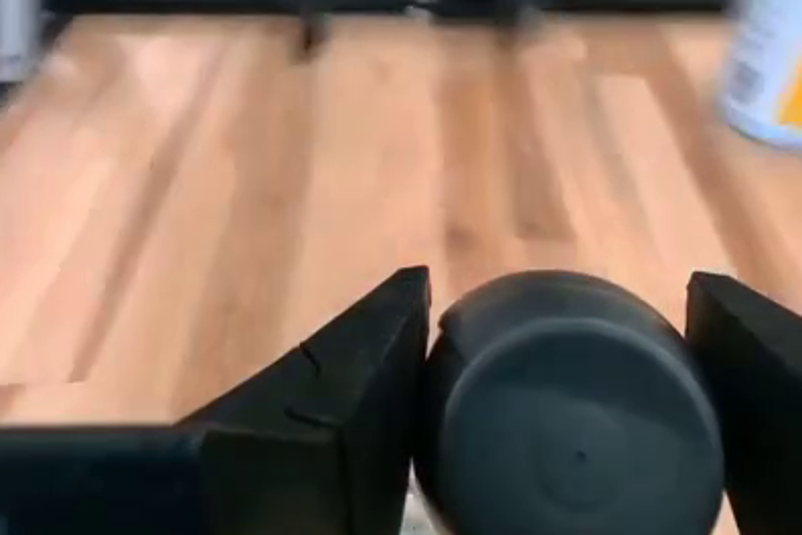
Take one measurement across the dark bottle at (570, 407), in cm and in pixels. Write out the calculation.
True size ≈ 3.4 cm
Endpoints: (420, 407), (711, 407)
Size in pixels = 711 − 420 = 291 px
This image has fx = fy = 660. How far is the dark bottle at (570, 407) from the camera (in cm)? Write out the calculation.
Distance = focal length × true size ÷ size in pixels = 660 × 3.4 ÷ 291 = 7.7 cm
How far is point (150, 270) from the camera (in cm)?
37.6
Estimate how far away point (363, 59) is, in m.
0.558
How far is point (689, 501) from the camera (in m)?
0.073
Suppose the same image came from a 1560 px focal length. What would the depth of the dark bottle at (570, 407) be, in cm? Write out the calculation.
Distance = focal length × true size ÷ size in pixels = 1560 × 3.4 ÷ 291 = 18.2 cm
